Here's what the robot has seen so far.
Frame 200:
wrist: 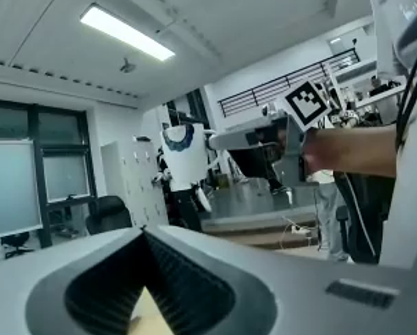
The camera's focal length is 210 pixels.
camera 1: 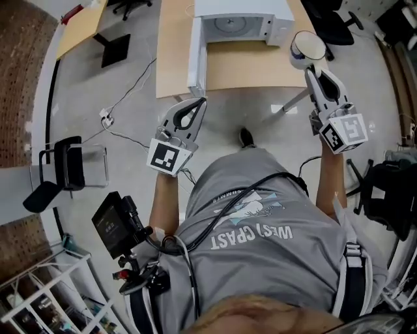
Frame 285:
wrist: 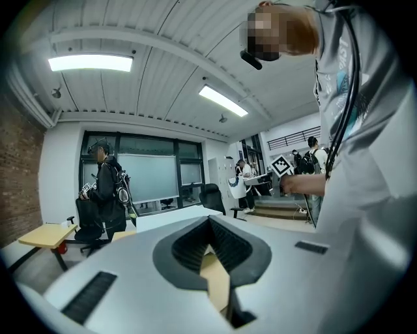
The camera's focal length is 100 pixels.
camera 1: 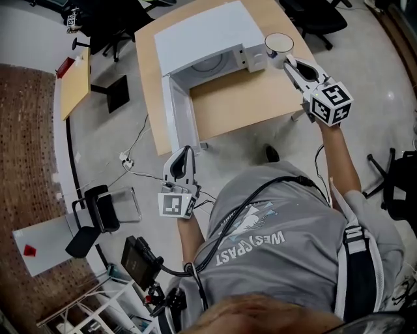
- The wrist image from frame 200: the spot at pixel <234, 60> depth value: 3.1 m
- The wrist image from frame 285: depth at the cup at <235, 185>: 0.4 m
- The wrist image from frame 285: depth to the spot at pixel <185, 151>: 3.4 m
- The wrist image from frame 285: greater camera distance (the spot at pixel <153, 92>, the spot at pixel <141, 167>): The spot at pixel <141, 167>
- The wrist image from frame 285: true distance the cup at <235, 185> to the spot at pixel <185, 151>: 3.1 m
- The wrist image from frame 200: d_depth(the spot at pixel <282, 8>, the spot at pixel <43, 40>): 0.8 m
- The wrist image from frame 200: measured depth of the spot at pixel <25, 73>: 1.7 m
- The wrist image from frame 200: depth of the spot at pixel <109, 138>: 3.3 m
